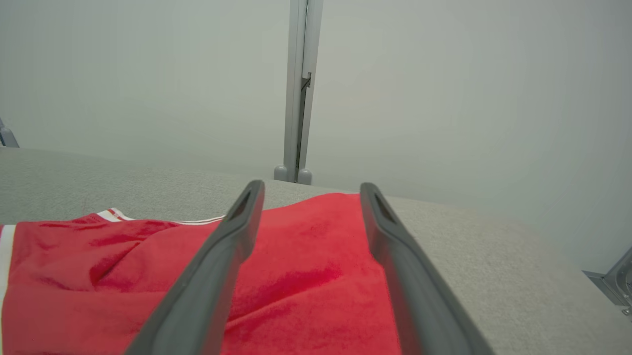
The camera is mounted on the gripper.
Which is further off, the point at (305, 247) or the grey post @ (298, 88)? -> the grey post @ (298, 88)
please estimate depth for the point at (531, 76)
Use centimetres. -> 52.4 cm
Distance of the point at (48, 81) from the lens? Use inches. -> 25.7 in
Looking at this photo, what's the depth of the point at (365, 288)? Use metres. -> 0.216 m
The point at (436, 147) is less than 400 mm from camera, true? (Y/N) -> N
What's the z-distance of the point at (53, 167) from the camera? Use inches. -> 14.8 in
